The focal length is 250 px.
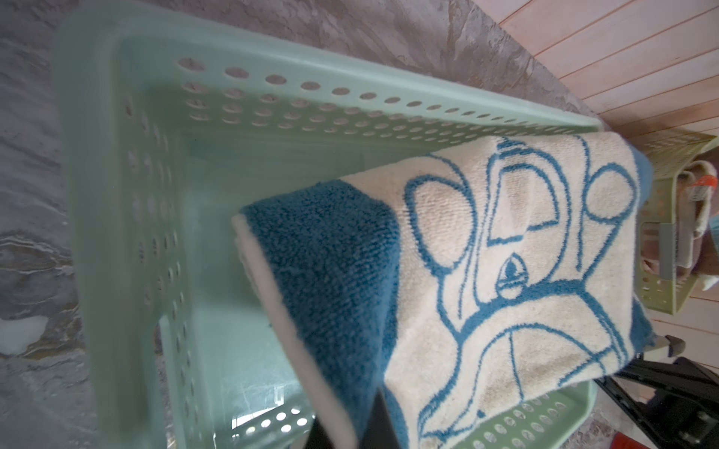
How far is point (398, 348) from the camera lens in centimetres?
11.0

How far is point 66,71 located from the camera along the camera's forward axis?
6.7 cm

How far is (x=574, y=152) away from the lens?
17.2cm

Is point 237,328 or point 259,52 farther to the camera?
point 237,328

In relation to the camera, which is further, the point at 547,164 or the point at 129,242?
the point at 547,164

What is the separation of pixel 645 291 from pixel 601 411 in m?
0.246

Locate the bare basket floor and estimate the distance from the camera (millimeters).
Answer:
[233, 330], 163 millimeters

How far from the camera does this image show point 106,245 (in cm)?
7.3

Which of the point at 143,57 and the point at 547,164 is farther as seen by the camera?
the point at 547,164

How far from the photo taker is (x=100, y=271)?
0.237 feet

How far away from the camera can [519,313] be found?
17.1cm

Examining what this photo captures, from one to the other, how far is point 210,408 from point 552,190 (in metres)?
0.260

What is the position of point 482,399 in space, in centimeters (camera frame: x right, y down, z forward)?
(8.3, 10.0, 16.0)

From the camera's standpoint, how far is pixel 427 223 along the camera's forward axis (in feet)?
0.373

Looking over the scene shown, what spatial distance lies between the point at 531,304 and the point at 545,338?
33 millimetres

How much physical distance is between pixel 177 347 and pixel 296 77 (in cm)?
13.1

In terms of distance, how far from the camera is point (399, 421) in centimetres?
11.5

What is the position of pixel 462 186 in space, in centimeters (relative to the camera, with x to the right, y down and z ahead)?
(5.5, -2.1, 12.6)
